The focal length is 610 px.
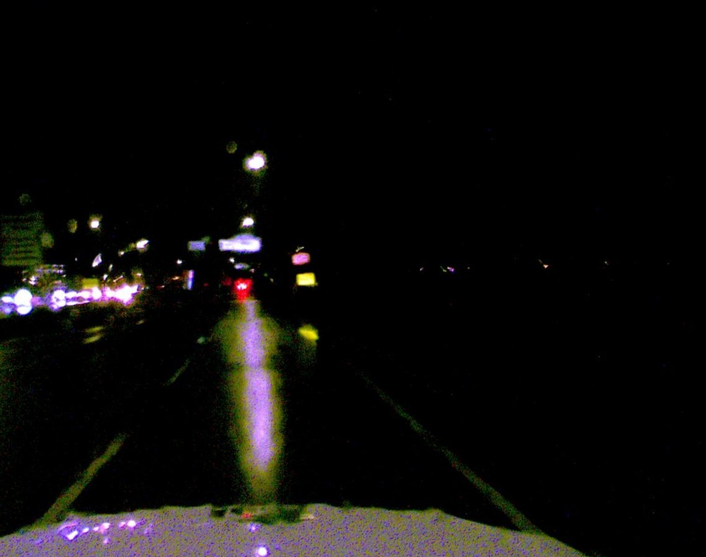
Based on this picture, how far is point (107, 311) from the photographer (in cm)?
3173

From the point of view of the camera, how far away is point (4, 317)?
20.3 metres

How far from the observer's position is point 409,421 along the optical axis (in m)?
6.74

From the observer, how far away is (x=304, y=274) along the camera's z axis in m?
33.8

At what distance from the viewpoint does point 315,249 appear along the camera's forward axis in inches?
1362

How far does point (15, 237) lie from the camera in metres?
20.5

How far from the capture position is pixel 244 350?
2860 inches

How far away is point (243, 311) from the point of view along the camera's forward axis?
7296cm
